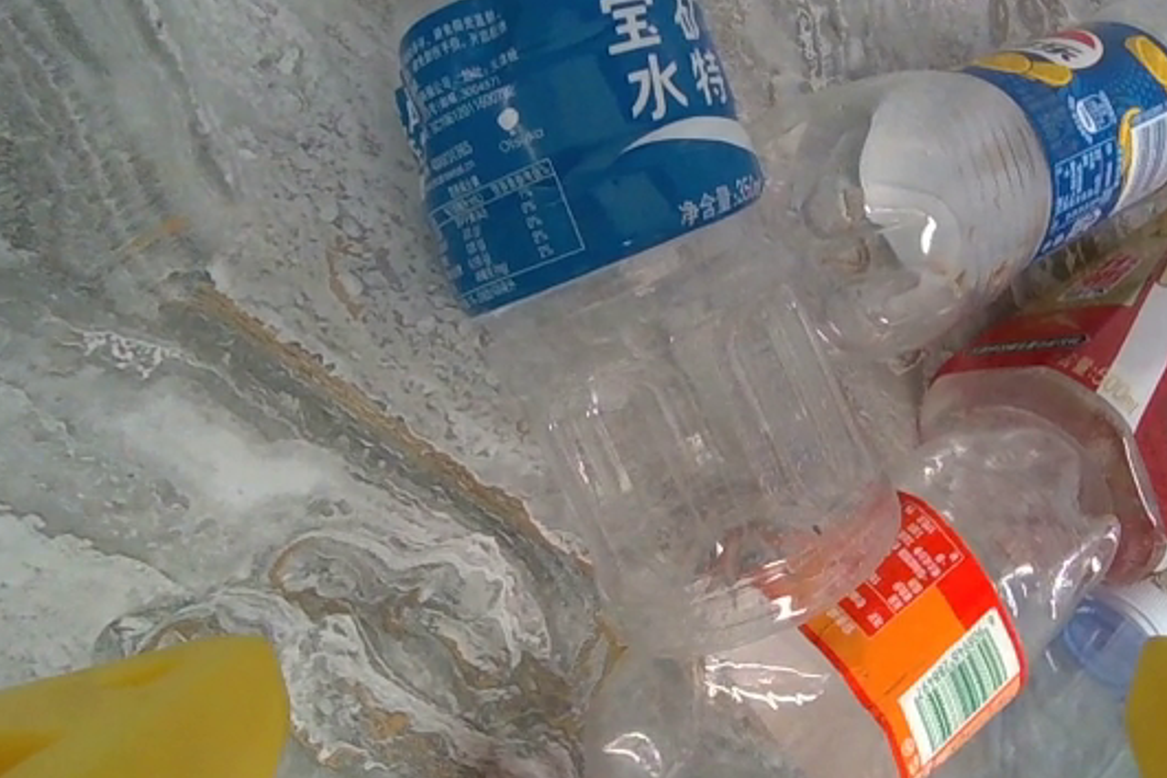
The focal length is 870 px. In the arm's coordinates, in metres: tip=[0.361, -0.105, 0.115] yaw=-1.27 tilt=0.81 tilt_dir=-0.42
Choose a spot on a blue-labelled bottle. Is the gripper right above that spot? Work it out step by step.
Blue-labelled bottle: pixel (574, 121)
Where the gripper would land: (423, 588)
Gap right in the image ≈ 0.001 m
Gap up in the image ≈ 0.077 m
Image right, in the arm's axes = (cos(yaw), sin(yaw)) = (cos(-1.27), sin(-1.27)) = (0.296, -0.955)
Image up, in the arm's axes = (-sin(yaw), cos(yaw)) = (0.955, 0.296)
Move = gap right × image right + gap up × image up = 0.001 × (0.296, -0.955) + 0.077 × (0.955, 0.296) = (0.074, 0.022) m
New position = tip + move = (0.361, -0.105) + (0.074, 0.022) = (0.435, -0.083) m
Length of the move = √(0.074² + 0.022²) = 0.077 m
Lined up (within 0.02 m)? 0.077 ≥ 0.02, so no
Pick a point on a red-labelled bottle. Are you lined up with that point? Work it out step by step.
Red-labelled bottle: pixel (1143, 363)
Where the gripper would land: (423, 588)
Gap right in the image ≈ 0.152 m
Gap up in the image ≈ 0.049 m
Image right, in the arm's axes = (cos(yaw), sin(yaw)) = (cos(-1.27), sin(-1.27)) = (0.296, -0.955)
Image up, in the arm's axes = (-sin(yaw), cos(yaw)) = (0.955, 0.296)
Move = gap right × image right + gap up × image up = 0.152 × (0.296, -0.955) + 0.049 × (0.955, 0.296) = (0.092, -0.131) m
New position = tip + move = (0.361, -0.105) + (0.092, -0.131) = (0.453, -0.236) m
Length of the move = √(0.092² + (-0.131)²) = 0.160 m
Lined up (within 0.02 m)? 0.160 ≥ 0.02, so no
